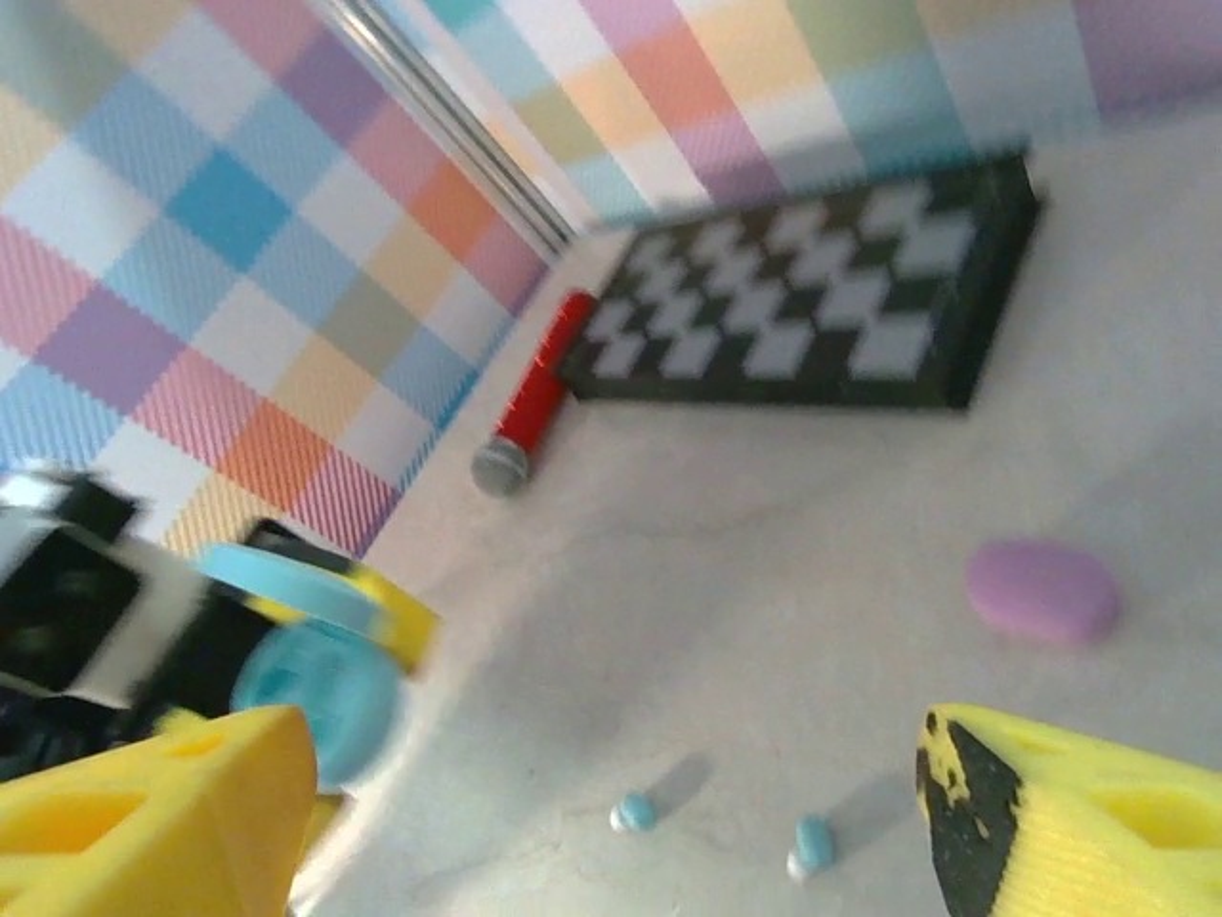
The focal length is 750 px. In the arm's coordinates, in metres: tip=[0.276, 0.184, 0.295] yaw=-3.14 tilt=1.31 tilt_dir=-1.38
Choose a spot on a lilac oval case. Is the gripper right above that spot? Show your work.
Lilac oval case: at (1045, 591)
Spot straight below the gripper: below the picture
Error right in the picture ≈ 0.050 m
Error up in the picture ≈ 0.149 m
Picture right, in the arm's axes = (cos(yaw), sin(yaw)) = (cos(-3.14), sin(-3.14)) = (-1.000, -0.002)
Picture up, in the arm's axes = (-sin(yaw), cos(yaw)) = (0.002, -1.000)
Move = error right × picture right + error up × picture up = 0.050 × (-1.000, -0.002) + 0.149 × (0.002, -1.000) = (-0.050, -0.149) m
Target = tip + move = (0.276, 0.184) + (-0.050, -0.149) = (0.226, 0.035) m
Distance to move = √((-0.050)² + (-0.149)²) = 0.157 m
Lined up (within 0.02 m)? 0.157 ≥ 0.02, so no
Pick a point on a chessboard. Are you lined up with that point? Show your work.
Chessboard: at (854, 297)
Spot straight below the gripper: below the picture
Error right in the picture ≈ 0.030 m
Error up in the picture ≈ 0.376 m
Picture right, in the arm's axes = (cos(yaw), sin(yaw)) = (cos(-3.14), sin(-3.14)) = (-1.000, -0.002)
Picture up, in the arm's axes = (-sin(yaw), cos(yaw)) = (0.002, -1.000)
Move = error right × picture right + error up × picture up = 0.030 × (-1.000, -0.002) + 0.376 × (0.002, -1.000) = (-0.029, -0.376) m
Target = tip + move = (0.276, 0.184) + (-0.029, -0.376) = (0.247, -0.192) m
Distance to move = √((-0.029)² + (-0.376)²) = 0.377 m
Lined up (within 0.02 m)? 0.377 ≥ 0.02, so no
